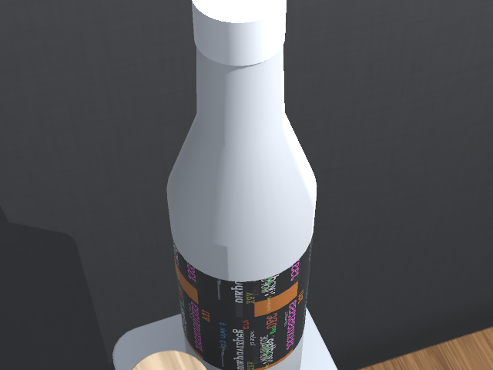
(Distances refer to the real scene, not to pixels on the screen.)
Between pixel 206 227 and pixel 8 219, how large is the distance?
173mm

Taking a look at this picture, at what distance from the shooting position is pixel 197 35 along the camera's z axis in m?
0.260

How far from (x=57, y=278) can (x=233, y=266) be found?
20.5 cm

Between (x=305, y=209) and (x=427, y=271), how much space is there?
1.130ft

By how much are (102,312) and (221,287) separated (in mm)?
221

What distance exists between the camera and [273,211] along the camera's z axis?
0.992 ft

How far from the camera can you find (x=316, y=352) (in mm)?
433

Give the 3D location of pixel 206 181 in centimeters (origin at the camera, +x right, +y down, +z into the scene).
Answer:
(-1.5, -0.1, 29.8)

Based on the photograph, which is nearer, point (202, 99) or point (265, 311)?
point (202, 99)

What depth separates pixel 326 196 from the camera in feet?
1.697

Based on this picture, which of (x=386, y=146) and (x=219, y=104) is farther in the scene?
(x=386, y=146)

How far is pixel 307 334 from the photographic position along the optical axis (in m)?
0.440

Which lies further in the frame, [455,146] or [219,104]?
[455,146]

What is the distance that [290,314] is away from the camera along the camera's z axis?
35.8cm

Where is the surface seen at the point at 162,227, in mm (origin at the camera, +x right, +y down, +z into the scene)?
(-50, 25, 486)

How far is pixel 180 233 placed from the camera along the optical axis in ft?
1.052

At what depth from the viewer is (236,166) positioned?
29.0cm
